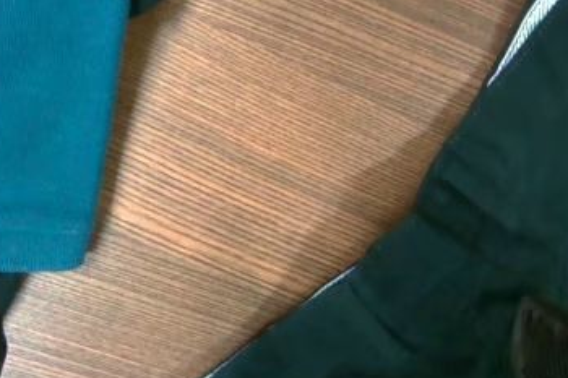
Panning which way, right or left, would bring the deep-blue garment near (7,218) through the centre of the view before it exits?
left

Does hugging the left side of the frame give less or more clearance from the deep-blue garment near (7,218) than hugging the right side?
less

